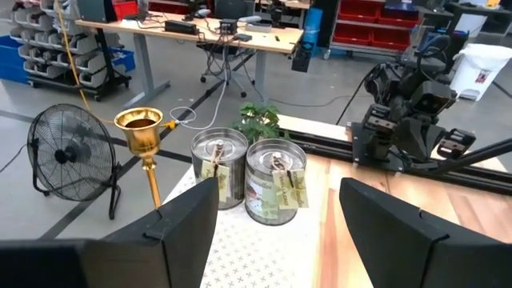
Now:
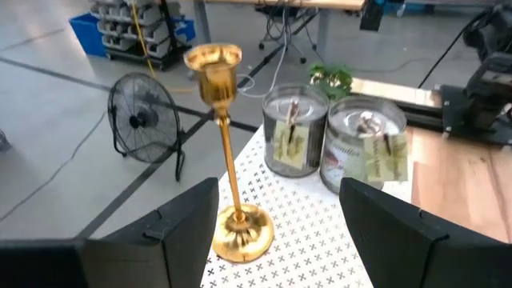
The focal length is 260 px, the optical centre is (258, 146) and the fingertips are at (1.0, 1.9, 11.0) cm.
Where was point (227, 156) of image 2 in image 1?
[154, 196]
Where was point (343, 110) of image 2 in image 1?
[260, 150]
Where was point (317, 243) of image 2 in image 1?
[245, 264]
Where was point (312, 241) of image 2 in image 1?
[241, 263]
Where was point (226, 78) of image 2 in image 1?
[150, 134]
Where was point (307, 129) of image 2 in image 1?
[229, 167]
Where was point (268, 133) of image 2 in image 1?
[197, 171]
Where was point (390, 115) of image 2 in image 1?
[295, 154]
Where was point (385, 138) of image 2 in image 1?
[288, 174]
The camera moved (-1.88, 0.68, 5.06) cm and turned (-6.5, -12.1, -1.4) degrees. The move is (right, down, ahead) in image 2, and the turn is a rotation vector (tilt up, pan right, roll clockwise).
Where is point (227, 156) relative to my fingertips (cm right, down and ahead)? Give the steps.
Same point in image 1: (154, 196)
Lens distortion: small
With the camera's turn undone = (154, 196) rotated by (6.5, 12.1, 1.4) degrees = (214, 162)
Shift in x = 214 − 227 = -13 px
Pixels from centre = 214 − 258 = -44 px
Depth = (focal length × move right − pixels from centre × move ahead) ÷ shift = (260 × (-1.88) − (-44) × 5.06) ÷ (-13) = (-488.8 − (-222.64)) ÷ (-13) = -266.16 ÷ (-13) = 20.5 cm
Right of the camera = (x − centre x) × depth ÷ focal length = (227 − 258) × 20.5 ÷ 260 = -2.4 cm
Down from the camera = (y − centre y) × depth ÷ focal length = (156 − 146) × 20.5 ÷ 260 = 0.8 cm
Offset = (right, down, depth) − fingertips = (-2.4, 0.8, 20.5) − (1.0, 1.9, 11.0) = (-3.4, -1.1, 9.5) cm
Is that point where the fingertips would close? no
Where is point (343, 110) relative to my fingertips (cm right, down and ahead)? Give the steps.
Same point in image 1: (260, 150)
Lens distortion: small
With the camera's turn undone = (260, 150) rotated by (6.5, 12.1, 1.4) degrees = (316, 121)
Shift in x = 316 − 343 = -27 px
Pixels from centre = 316 − 258 = 58 px
Depth = (focal length × move right − pixels from centre × move ahead) ÷ shift = (260 × (-1.88) − 58 × 5.06) ÷ (-27) = (-488.8 − 293.48) ÷ (-27) = -782.28 ÷ (-27) = 29.0 cm
Right of the camera = (x − centre x) × depth ÷ focal length = (343 − 258) × 29.0 ÷ 260 = 9.5 cm
Down from the camera = (y − centre y) × depth ÷ focal length = (110 − 146) × 29.0 ÷ 260 = -4.0 cm
Offset = (right, down, depth) − fingertips = (9.5, -4.0, 29.0) − (1.0, 1.9, 11.0) = (8.5, -5.9, 18.0) cm
Is that point where the fingertips would close? no
